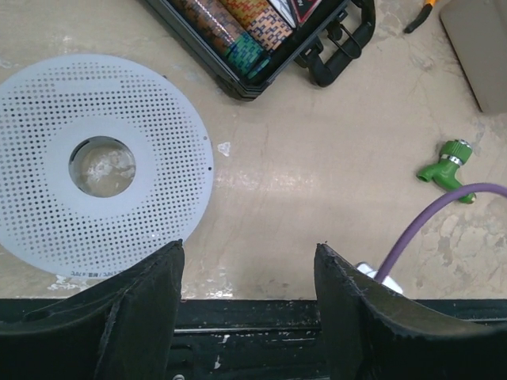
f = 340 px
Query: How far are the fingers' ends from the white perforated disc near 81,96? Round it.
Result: Approx. 24 centimetres.
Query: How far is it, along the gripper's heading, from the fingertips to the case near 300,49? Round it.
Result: Approx. 29 centimetres.
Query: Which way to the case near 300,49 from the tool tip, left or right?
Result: Right.
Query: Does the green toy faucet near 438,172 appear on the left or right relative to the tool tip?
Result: Right.
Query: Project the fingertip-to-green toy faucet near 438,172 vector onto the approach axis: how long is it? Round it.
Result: Approx. 27 centimetres.
